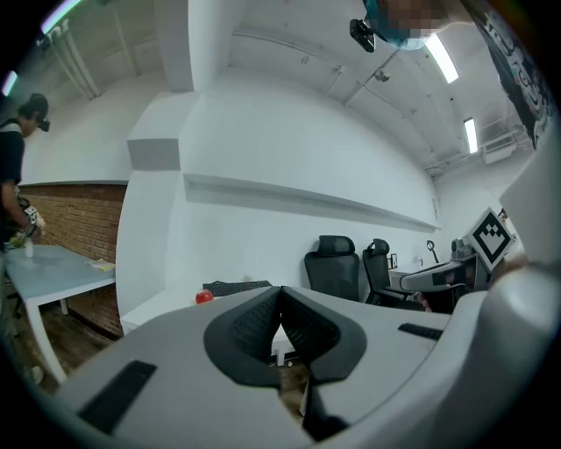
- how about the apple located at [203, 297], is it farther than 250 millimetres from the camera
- yes
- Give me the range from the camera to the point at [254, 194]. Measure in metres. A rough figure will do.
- 1.06 metres
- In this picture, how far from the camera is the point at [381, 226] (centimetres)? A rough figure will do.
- 150 centimetres
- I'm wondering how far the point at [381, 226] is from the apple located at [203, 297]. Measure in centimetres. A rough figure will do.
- 196 centimetres
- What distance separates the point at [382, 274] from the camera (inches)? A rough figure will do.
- 45 inches
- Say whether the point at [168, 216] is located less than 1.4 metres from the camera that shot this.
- yes
